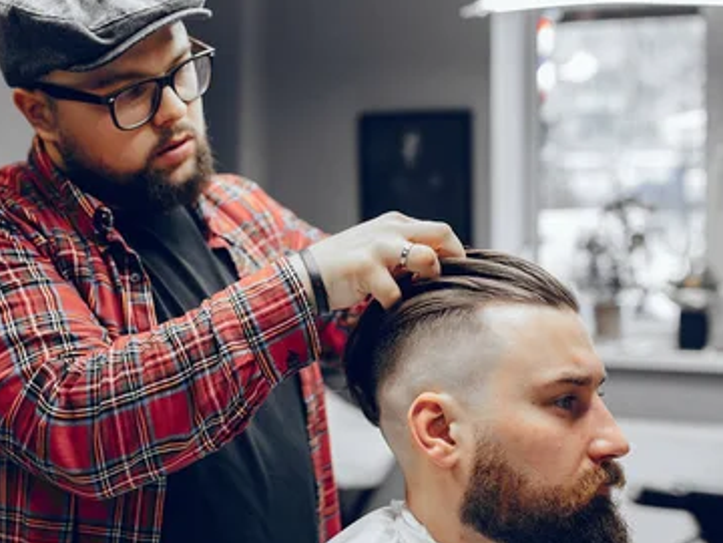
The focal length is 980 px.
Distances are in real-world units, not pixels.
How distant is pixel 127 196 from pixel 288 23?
3.53 meters

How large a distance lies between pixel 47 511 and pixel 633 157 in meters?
3.74

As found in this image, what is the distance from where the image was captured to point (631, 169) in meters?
4.39

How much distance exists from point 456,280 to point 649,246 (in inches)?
133

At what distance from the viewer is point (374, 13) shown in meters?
4.37

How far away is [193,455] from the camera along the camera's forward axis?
0.96m

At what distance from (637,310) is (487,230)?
29.4 inches

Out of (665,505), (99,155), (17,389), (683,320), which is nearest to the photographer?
(17,389)

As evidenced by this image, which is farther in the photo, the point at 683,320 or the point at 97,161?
the point at 683,320

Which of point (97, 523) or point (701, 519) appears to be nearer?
point (97, 523)

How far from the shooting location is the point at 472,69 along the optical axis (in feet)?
13.9

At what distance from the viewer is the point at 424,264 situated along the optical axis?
983mm

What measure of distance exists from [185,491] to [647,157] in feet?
11.9

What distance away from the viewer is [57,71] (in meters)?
1.07

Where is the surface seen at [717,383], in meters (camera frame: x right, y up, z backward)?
(1.36, -0.42, -3.84)

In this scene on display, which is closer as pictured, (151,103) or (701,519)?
(151,103)

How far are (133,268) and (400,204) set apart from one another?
3.24 metres

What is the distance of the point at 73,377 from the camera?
943 mm

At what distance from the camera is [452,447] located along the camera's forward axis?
1102 mm

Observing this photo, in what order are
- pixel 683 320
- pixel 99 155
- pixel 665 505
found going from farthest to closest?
pixel 683 320
pixel 665 505
pixel 99 155

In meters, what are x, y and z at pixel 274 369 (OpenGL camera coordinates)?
(-0.09, -0.09, -0.96)

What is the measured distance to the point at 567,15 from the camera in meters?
4.46

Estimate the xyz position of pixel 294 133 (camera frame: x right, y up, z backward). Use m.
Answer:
(-0.31, 0.64, -4.55)
